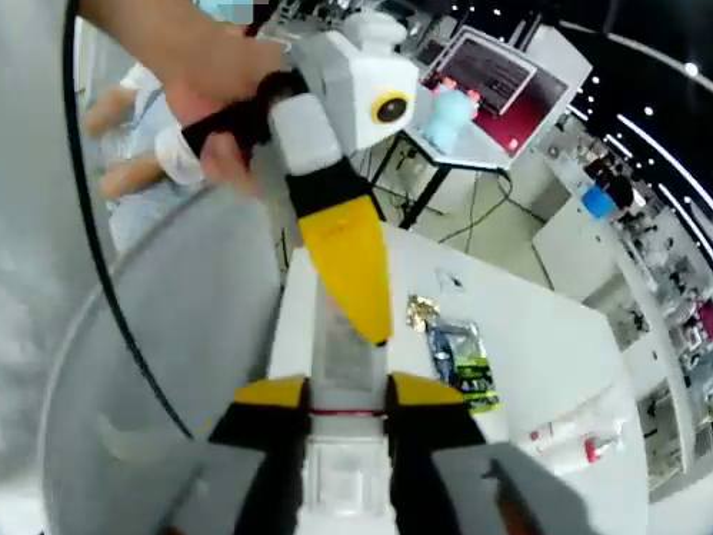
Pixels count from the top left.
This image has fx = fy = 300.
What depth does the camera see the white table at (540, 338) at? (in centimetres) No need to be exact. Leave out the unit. 56
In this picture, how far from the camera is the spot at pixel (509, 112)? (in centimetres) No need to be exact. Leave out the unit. 52
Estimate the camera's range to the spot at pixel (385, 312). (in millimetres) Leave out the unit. 101
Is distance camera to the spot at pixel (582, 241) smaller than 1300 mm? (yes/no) No
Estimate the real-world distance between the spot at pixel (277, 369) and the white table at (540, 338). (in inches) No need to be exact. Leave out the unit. 22
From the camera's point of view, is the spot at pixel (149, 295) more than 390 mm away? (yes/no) No
